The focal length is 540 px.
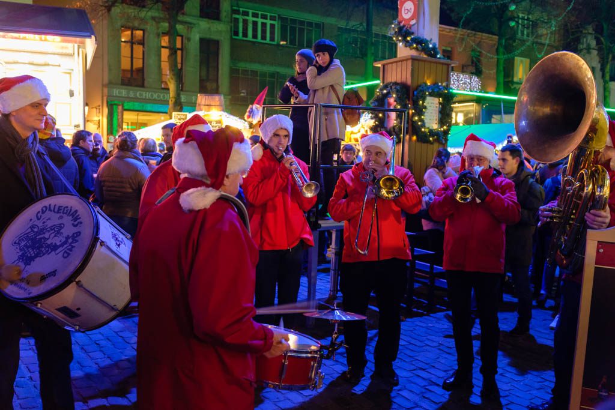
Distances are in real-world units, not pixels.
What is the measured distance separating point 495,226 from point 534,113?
3.68 ft

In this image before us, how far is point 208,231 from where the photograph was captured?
226 centimetres

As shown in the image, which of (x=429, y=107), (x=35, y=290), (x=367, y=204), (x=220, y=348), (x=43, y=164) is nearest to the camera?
(x=220, y=348)

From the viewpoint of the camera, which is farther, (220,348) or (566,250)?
(566,250)

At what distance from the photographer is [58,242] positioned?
324 cm

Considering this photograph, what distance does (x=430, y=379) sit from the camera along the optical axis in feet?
16.3

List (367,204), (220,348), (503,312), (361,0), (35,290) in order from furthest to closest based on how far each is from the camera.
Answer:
(361,0) → (503,312) → (367,204) → (35,290) → (220,348)

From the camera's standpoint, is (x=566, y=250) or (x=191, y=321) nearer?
(x=191, y=321)

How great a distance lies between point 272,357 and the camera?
2.54 meters

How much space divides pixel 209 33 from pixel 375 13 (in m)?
12.0

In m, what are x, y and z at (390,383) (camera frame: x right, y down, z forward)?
(0.73, 1.58, 4.79)

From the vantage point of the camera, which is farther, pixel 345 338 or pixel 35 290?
pixel 345 338

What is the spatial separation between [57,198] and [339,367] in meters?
3.04

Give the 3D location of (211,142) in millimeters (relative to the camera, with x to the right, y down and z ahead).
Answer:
(-428, -277, 2414)

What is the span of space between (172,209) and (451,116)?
9808 mm

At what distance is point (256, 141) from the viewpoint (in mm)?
8070

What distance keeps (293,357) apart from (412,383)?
8.54 ft

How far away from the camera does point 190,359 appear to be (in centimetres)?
231

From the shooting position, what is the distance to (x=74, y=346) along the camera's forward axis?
547 cm

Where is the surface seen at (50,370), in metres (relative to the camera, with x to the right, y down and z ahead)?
(-1.62, 1.05, 3.43)

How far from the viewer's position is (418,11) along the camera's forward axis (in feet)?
36.4

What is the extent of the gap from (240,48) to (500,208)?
30126 mm

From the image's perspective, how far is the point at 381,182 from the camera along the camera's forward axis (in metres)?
4.67
